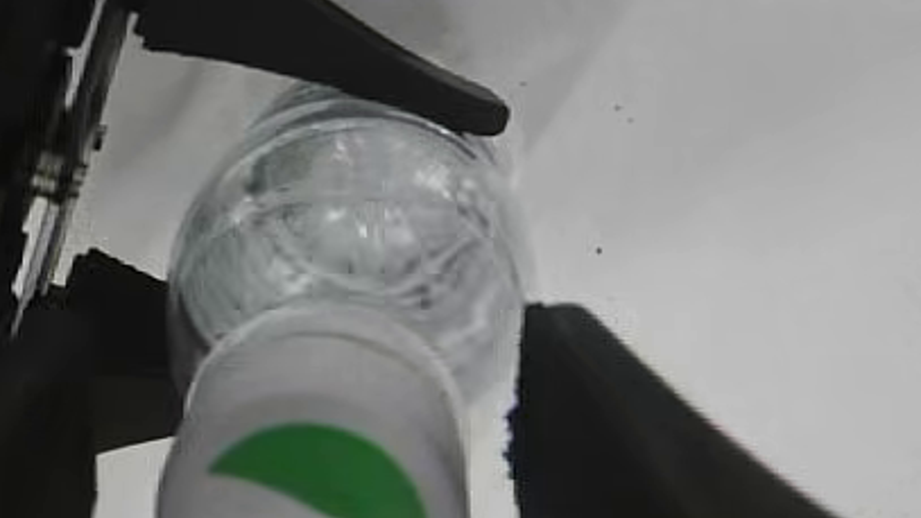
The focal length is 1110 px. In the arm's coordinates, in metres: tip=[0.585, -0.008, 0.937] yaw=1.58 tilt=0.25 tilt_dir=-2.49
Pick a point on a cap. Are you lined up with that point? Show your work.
Cap: pixel (306, 498)
Where the gripper would land: (306, 393)
Gap right in the image ≈ 0.002 m
Gap up in the image ≈ -0.003 m
Image right, in the arm's axes = (cos(yaw), sin(yaw)) = (cos(1.58), sin(1.58)) = (-0.009, 1.000)
Image up, in the arm's axes = (-sin(yaw), cos(yaw)) = (-1.000, -0.009)
Move = gap right × image right + gap up × image up = 0.002 × (-0.009, 1.000) + (-0.003) × (-1.000, -0.009) = (0.003, 0.002) m
Goal = tip + move = (0.585, -0.008) + (0.003, 0.002) = (0.588, -0.006) m
Length of the move = √(0.003² + 0.002²) = 0.004 m
Lined up (within 0.02 m)? 0.004 < 0.02, so yes
